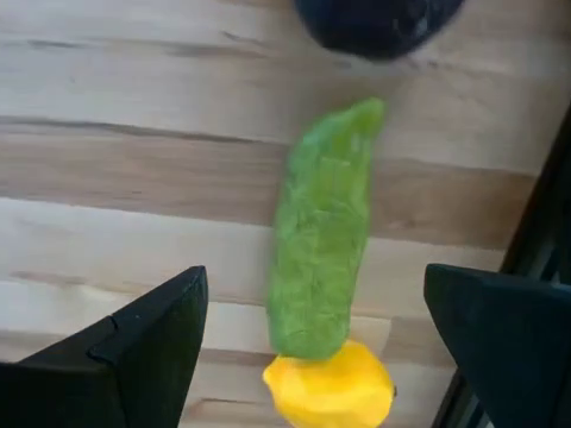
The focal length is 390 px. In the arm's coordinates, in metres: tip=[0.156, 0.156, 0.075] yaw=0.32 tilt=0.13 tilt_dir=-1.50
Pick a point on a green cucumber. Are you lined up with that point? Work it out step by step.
Green cucumber: at (321, 233)
Where the gripper would land: (310, 203)
Error right in the picture ≈ 0.005 m
Error up in the picture ≈ -0.012 m
Picture right, in the arm's axes = (cos(yaw), sin(yaw)) = (cos(0.32), sin(0.32)) = (0.949, 0.315)
Picture up, in the arm's axes = (-sin(yaw), cos(yaw)) = (-0.315, 0.949)
Move = error right × picture right + error up × picture up = 0.005 × (0.949, 0.315) + (-0.012) × (-0.315, 0.949) = (0.009, -0.010) m
Target = tip + move = (0.156, 0.156) + (0.009, -0.010) = (0.165, 0.146) m
Distance to move = √(0.009² + (-0.010)²) = 0.013 m
Lined up (within 0.02 m)? 0.013 < 0.02, so yes
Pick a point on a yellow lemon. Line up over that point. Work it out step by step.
Yellow lemon: at (328, 383)
Where the gripper would land: (310, 203)
Error right in the picture ≈ 0.013 m
Error up in the picture ≈ -0.102 m
Picture right, in the arm's axes = (cos(yaw), sin(yaw)) = (cos(0.32), sin(0.32)) = (0.949, 0.315)
Picture up, in the arm's axes = (-sin(yaw), cos(yaw)) = (-0.315, 0.949)
Move = error right × picture right + error up × picture up = 0.013 × (0.949, 0.315) + (-0.102) × (-0.315, 0.949) = (0.044, -0.093) m
Target = tip + move = (0.156, 0.156) + (0.044, -0.093) = (0.200, 0.063) m
Distance to move = √(0.044² + (-0.093)²) = 0.103 m
Lined up already (within 0.02 m)? 0.103 ≥ 0.02, so no
